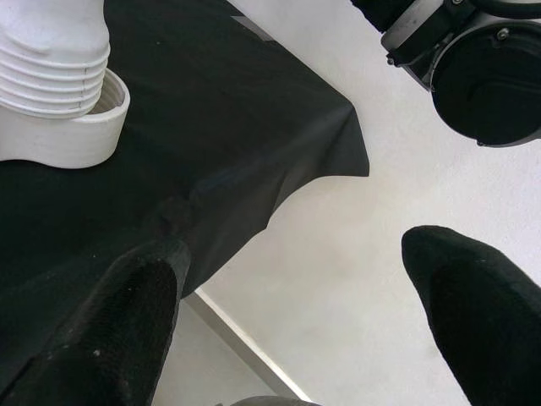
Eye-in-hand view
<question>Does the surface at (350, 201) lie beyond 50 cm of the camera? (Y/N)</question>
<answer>Y</answer>
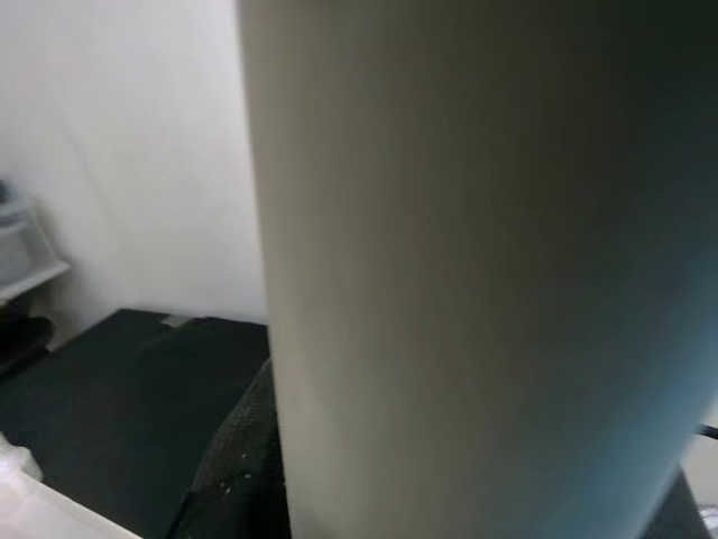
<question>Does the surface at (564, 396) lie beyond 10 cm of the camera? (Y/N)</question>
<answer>N</answer>
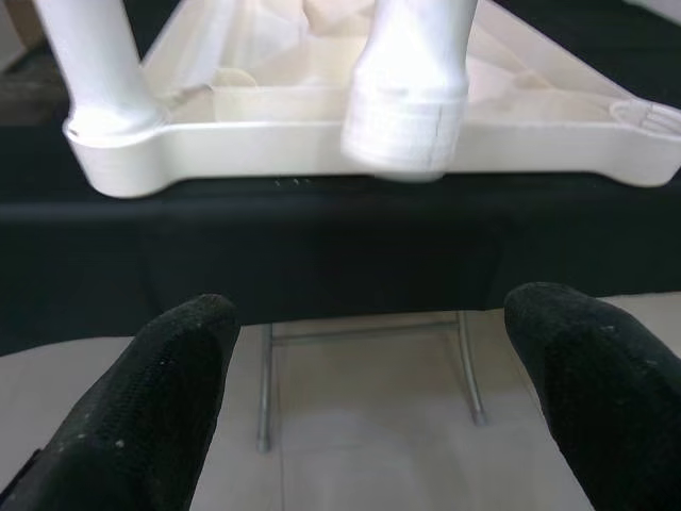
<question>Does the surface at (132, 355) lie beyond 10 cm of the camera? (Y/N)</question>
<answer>N</answer>
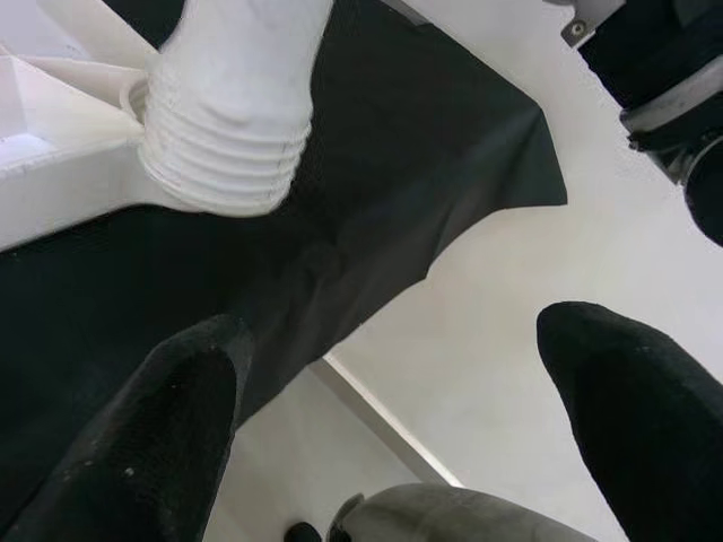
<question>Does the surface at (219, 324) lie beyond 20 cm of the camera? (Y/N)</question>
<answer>N</answer>
